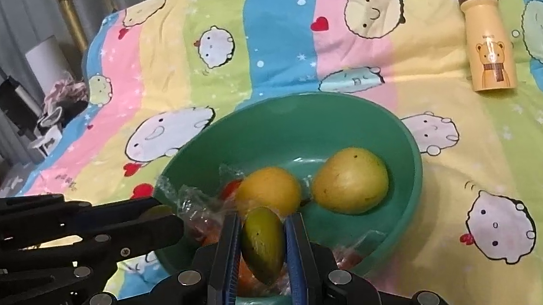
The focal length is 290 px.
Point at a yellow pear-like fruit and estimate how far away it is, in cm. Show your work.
Location: (349, 187)
Edges: (332, 211), (373, 153)
Size in pixels = √((373 − 332)² + (211 − 153)²) = 71 px
Physical size ≈ 5.8 cm
Distance = focal length × physical size / size in pixels = 290 × 5.8 / 71 = 23.7 cm
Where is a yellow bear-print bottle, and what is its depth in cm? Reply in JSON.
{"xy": [487, 47], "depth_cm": 27.4}
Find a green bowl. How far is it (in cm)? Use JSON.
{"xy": [358, 116], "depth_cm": 24.8}
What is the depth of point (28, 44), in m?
1.064
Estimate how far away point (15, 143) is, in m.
1.564
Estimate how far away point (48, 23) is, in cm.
100.9
